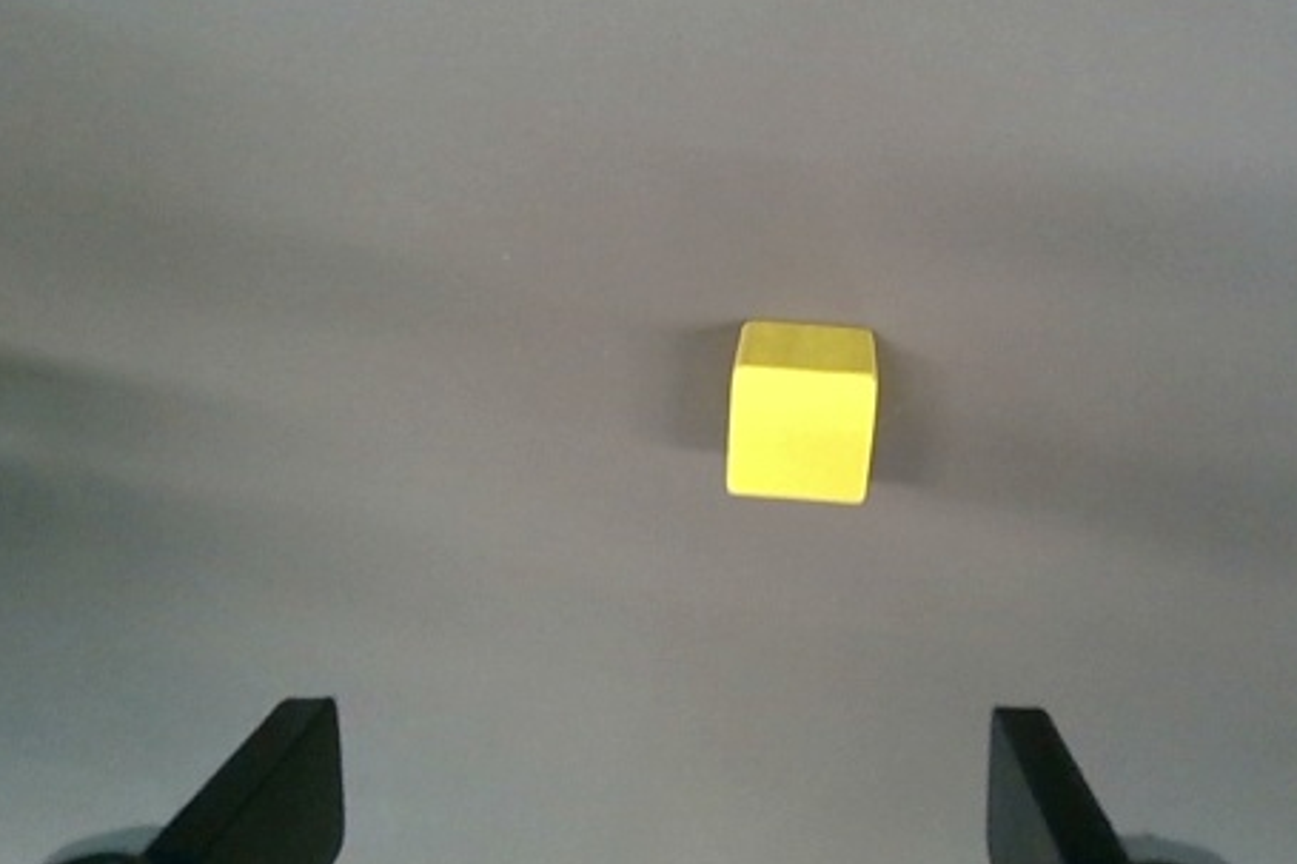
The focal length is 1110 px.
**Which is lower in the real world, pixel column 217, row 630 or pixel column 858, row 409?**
pixel column 217, row 630

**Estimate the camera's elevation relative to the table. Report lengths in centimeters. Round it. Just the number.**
39

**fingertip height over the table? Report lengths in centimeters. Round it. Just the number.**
26

